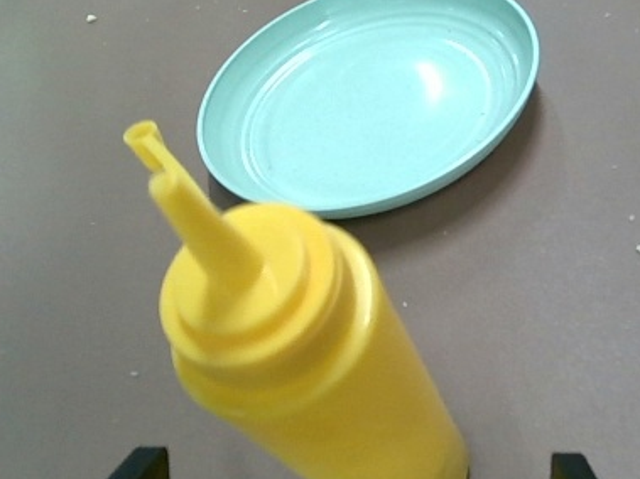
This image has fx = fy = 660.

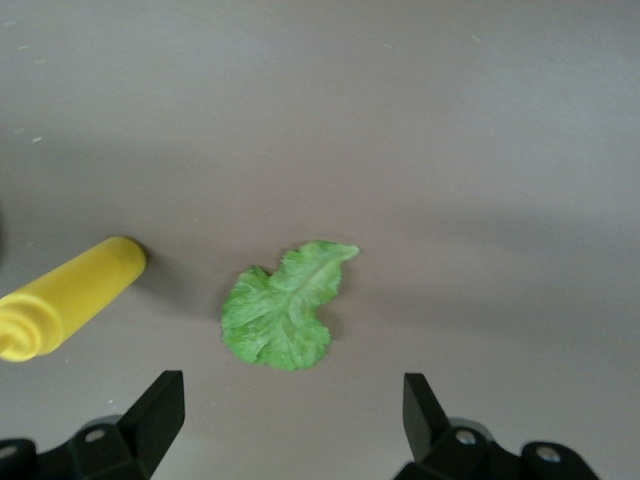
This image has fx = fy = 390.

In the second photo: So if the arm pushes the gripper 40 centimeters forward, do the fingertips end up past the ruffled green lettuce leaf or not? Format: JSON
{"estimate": true}

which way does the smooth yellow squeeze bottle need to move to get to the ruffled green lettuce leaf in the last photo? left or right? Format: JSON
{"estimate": "right"}

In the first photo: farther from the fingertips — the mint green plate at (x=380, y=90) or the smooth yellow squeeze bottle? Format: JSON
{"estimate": "mint green plate"}

